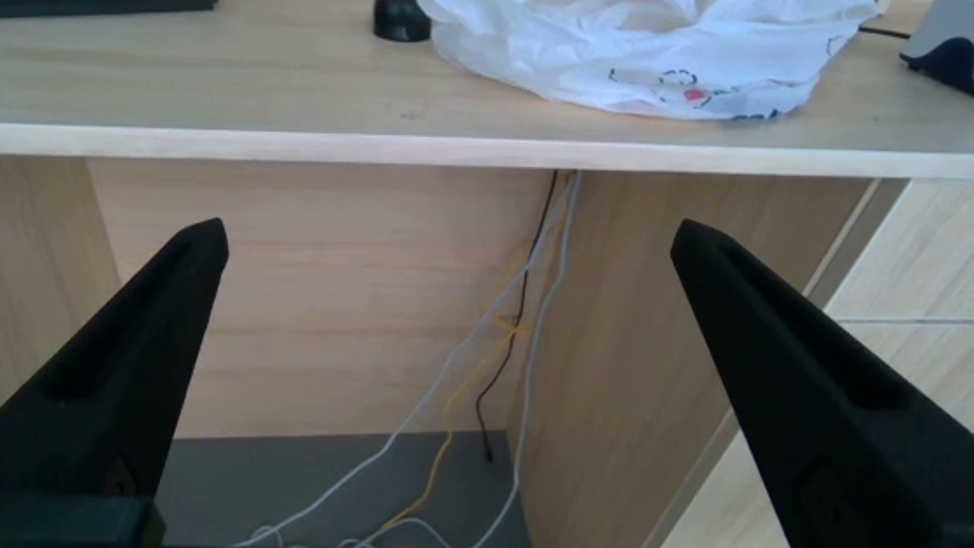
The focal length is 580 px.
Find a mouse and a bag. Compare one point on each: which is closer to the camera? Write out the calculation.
Mouse: at (402, 23), depth ≈ 48.9 cm
Bag: at (664, 53), depth ≈ 35.9 cm
Comparison: 35.9 < 48.9
Answer: bag
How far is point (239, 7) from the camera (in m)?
0.528
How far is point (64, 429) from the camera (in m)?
0.074
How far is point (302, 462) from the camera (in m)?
1.192
